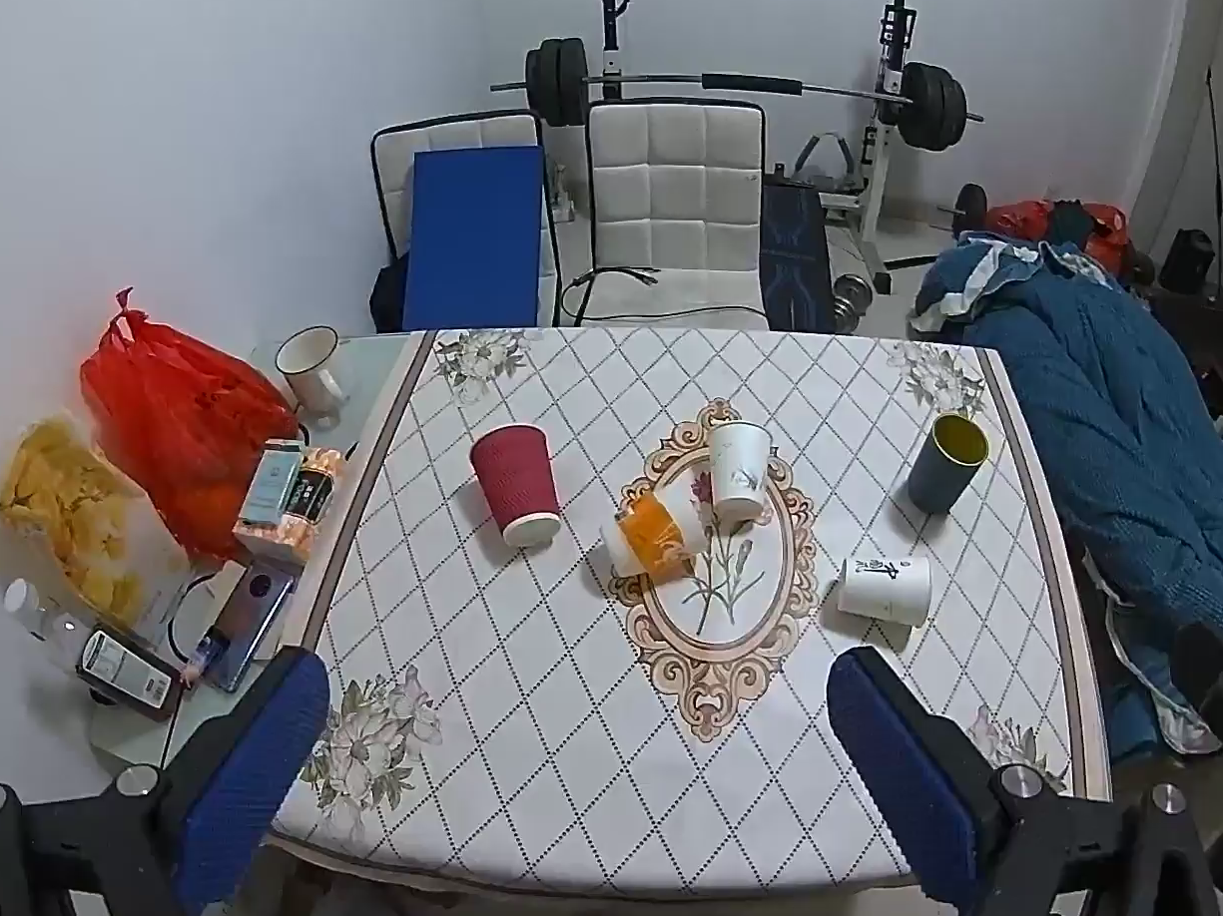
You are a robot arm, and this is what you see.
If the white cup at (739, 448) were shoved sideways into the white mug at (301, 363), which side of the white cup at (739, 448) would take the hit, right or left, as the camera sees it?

left

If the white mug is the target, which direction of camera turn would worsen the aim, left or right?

right

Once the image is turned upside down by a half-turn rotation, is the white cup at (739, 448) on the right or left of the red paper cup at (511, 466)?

left

